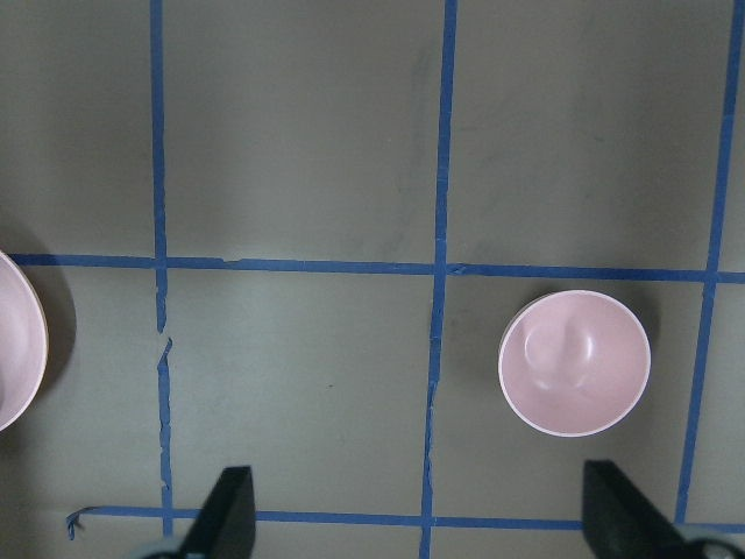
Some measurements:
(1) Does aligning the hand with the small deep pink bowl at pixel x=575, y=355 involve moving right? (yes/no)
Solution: Yes.
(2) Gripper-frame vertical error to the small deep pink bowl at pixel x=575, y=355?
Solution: 4.0 centimeters down.
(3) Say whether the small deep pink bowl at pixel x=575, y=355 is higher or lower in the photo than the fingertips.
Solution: Higher.
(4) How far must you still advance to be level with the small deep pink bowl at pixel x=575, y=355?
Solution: Approx. 31.4 centimeters.
